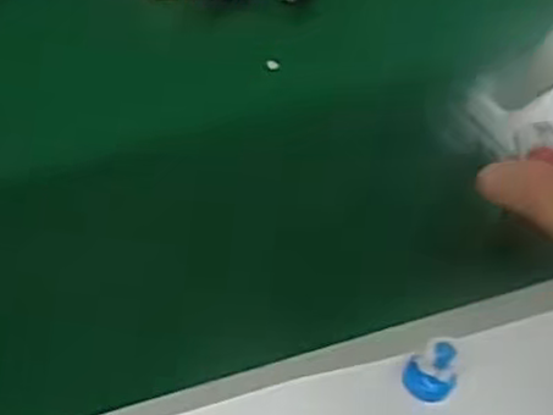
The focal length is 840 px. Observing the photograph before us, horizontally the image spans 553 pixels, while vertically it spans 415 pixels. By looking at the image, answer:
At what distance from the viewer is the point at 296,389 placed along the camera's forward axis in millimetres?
325

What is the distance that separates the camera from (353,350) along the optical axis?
13.45 inches

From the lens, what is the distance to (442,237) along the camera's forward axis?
17.09 inches

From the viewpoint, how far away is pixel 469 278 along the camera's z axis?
0.423 metres

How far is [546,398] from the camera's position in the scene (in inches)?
12.91

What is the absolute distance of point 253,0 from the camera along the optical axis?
0.468 metres

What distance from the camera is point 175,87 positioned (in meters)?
0.477

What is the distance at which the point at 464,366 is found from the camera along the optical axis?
0.336 m
